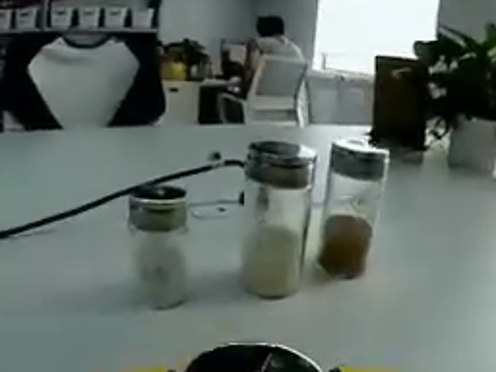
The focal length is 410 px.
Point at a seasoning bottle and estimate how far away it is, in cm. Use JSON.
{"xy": [357, 165], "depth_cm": 35.2}
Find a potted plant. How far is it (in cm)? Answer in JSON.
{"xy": [487, 80], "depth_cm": 81.4}
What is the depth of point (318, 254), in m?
0.40
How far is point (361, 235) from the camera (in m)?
0.37
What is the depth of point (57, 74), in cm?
99.8
